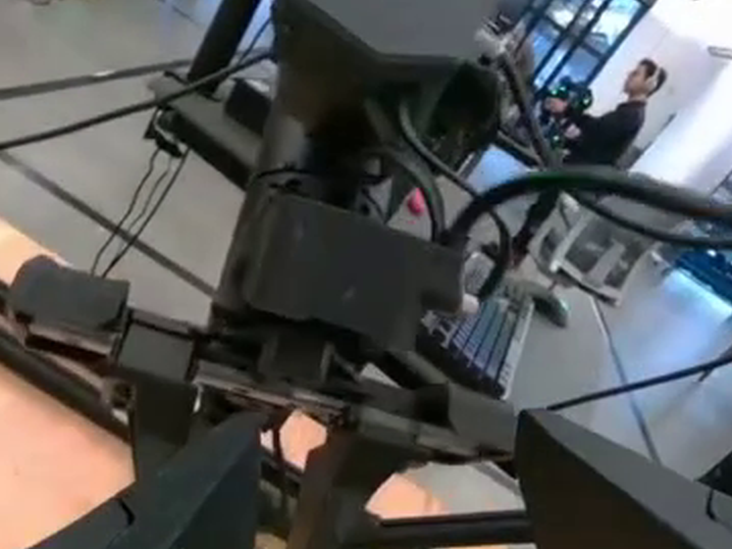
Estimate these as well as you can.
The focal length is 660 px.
Operator: camera to point (665, 429) longer than camera to point (374, 439)? Yes or no?
Robot: Yes
Operator: camera to point (186, 233) longer than camera to point (682, 521)? Yes or no?
Robot: Yes
Operator: From this vantage point, how far off is point (633, 427)?
Robot: 3.55 meters
Operator: How far back from the lens is point (49, 74)?
Robot: 3.14 meters
Operator: How far back from the lens is point (592, 274)?
Robot: 3.52 meters
